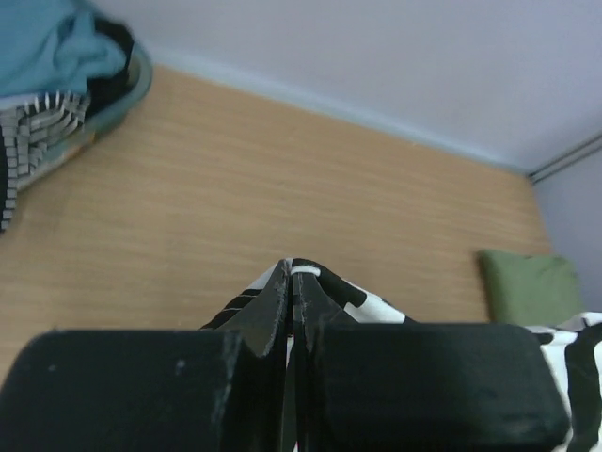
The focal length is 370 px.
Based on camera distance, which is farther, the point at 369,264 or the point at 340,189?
the point at 340,189

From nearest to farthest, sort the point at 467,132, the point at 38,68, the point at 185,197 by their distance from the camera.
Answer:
1. the point at 38,68
2. the point at 185,197
3. the point at 467,132

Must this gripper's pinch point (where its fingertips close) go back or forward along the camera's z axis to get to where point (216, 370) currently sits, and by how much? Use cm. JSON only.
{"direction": "back", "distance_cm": 11.5}

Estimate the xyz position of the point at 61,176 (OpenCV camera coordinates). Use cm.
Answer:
(-29.3, -6.3, 44.5)

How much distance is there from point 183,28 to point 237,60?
91mm

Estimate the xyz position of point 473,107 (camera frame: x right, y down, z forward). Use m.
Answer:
(0.325, -0.227, 0.693)

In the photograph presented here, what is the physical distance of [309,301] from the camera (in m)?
0.103

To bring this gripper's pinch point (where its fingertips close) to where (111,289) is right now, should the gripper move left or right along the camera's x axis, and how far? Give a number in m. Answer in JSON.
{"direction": "left", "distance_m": 0.214}

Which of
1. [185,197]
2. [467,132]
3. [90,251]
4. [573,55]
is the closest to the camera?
[90,251]

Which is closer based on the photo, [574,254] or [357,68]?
[357,68]

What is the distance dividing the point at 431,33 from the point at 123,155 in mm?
480

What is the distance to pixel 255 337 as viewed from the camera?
7.7 centimetres

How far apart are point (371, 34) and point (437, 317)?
451 mm

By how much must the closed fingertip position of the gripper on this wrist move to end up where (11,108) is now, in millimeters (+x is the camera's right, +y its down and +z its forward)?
(-272, -131, 197)

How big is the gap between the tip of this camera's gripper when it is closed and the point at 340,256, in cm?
41.5

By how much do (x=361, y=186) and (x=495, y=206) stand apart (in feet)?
1.071

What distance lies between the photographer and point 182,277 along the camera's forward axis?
1.494 ft

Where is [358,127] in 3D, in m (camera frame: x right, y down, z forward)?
(0.107, -0.188, 0.692)

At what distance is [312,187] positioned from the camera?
59.0 cm

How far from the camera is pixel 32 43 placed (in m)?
0.369

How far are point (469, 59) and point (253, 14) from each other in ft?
1.156

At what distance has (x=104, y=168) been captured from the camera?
470mm

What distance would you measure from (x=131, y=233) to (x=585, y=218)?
88.0 cm

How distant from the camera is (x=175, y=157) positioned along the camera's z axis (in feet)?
1.692

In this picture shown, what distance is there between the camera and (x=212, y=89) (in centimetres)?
59.0

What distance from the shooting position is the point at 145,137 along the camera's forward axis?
0.510 metres
